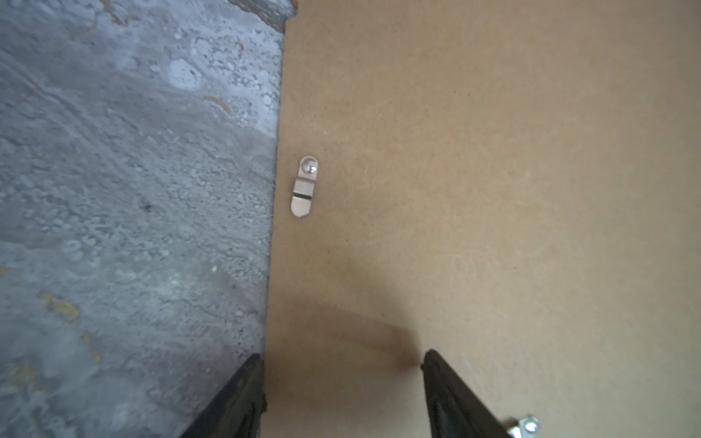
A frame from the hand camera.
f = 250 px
Measured from the fingertips in the gripper frame, the board at (493, 189) lies 6.7 cm right, 5.3 cm up and 4.0 cm forward.
